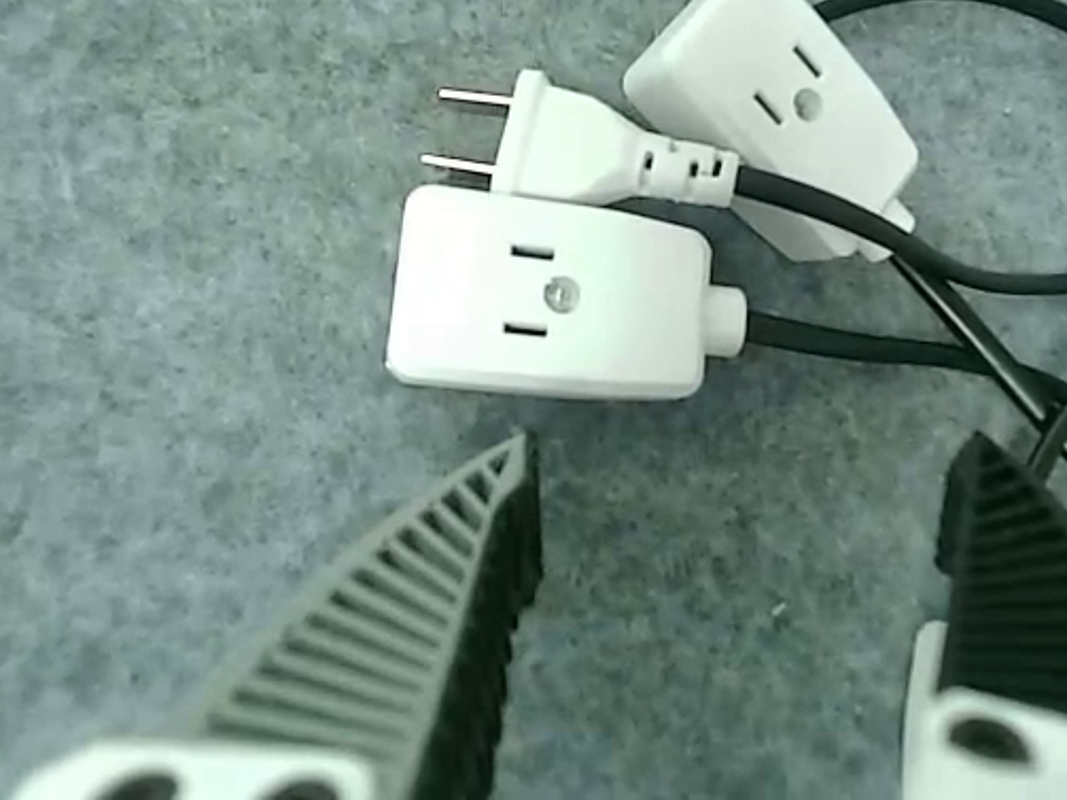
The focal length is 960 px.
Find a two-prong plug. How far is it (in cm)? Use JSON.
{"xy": [567, 147], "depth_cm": 15.7}
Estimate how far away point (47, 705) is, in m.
0.14
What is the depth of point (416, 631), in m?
0.09
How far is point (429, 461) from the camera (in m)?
0.16
